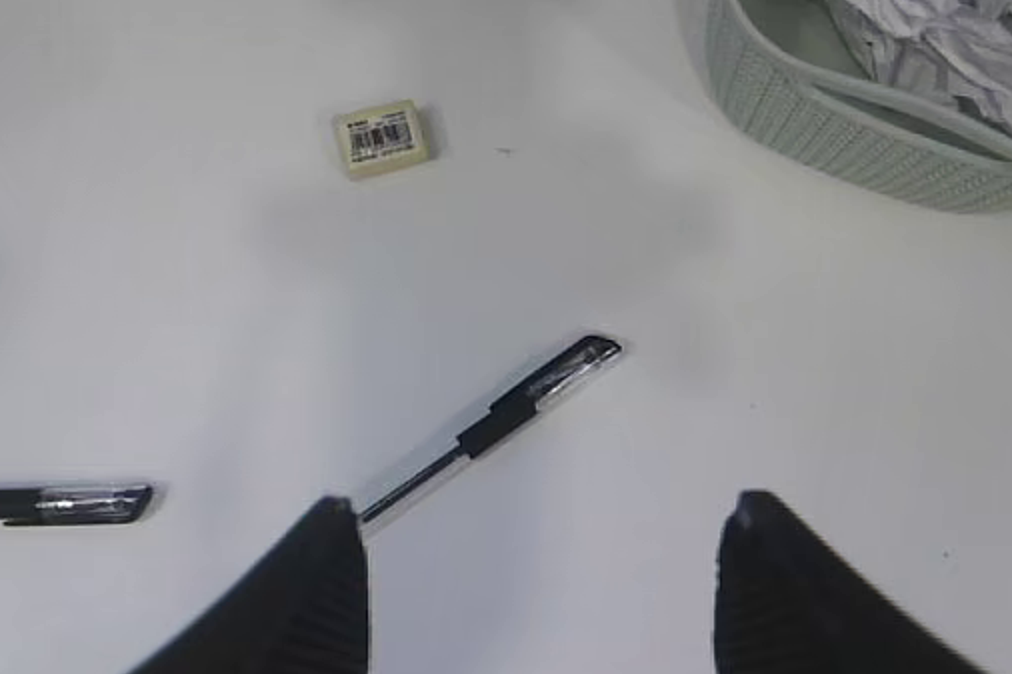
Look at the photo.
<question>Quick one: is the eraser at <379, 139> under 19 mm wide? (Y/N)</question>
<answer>N</answer>
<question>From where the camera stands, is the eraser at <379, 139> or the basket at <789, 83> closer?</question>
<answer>The basket</answer>
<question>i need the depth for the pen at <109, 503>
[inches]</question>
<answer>Approximately 13.7 in</answer>
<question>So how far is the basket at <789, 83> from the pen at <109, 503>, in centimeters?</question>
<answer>Approximately 27.0 cm</answer>
